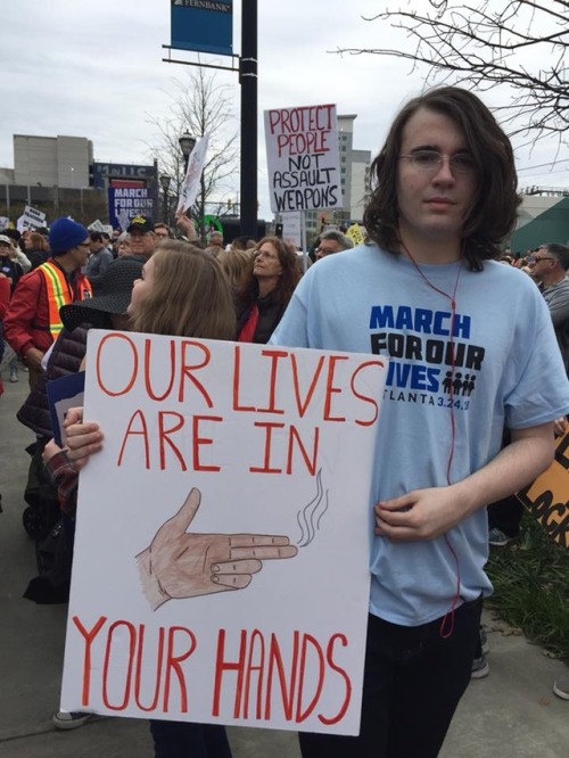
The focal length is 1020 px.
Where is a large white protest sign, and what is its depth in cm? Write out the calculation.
Position in the image: (222, 533)
Edge pixels: (212, 721), (236, 345)
Apparent size = √((236 - 212)² + (721 - 345)²) = 377 px
True size ≈ 71.1 cm
Distance from the camera = focal length · true size / apparent size = 1020 · 71.1 / 377 = 192.4 cm
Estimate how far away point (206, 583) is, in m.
1.93
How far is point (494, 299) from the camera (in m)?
1.92
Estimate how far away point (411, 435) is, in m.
1.88
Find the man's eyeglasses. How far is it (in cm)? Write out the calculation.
Position in the image: (437, 161)
Edge pixels: (400, 157), (476, 165)
Apparent size = √((476 - 400)² + (165 - 157)²) = 76 px
True size ≈ 14.1 cm
Distance from the camera = focal length · true size / apparent size = 1020 · 14.1 / 76 = 189.2 cm
